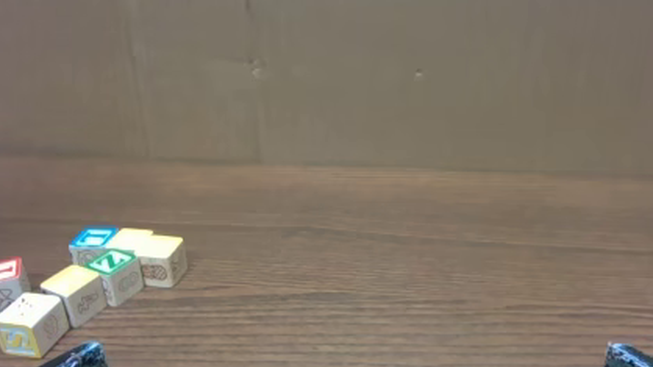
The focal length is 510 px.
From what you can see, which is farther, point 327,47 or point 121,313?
point 327,47

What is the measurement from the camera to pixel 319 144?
631 mm

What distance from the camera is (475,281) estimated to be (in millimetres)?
415

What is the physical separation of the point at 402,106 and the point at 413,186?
95 millimetres

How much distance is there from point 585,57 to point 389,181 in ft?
0.835

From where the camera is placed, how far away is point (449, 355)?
0.342 metres

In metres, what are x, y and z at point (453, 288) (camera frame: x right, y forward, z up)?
(0.104, 0.409, -0.085)

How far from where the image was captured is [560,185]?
578mm

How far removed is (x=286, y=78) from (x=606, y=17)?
0.356m

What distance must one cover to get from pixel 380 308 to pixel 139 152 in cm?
42.4

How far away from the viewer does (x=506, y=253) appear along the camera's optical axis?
0.452 m

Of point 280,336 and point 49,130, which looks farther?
point 49,130

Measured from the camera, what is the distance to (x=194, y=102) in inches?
24.82

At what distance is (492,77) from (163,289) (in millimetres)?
408

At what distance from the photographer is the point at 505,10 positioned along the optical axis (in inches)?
20.88

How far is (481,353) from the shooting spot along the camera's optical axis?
13.43 inches

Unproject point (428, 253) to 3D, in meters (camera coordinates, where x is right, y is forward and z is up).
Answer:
(0.093, 0.455, -0.064)

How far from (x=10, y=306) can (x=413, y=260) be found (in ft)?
1.010

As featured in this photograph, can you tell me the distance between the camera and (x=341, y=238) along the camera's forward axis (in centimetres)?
48.2

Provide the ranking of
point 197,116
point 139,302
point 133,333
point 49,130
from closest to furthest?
1. point 133,333
2. point 139,302
3. point 197,116
4. point 49,130

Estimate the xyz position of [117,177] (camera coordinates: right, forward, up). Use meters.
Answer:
(-0.250, 0.621, 0.008)

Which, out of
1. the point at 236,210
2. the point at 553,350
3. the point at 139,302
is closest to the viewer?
the point at 553,350

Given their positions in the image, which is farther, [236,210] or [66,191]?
[66,191]
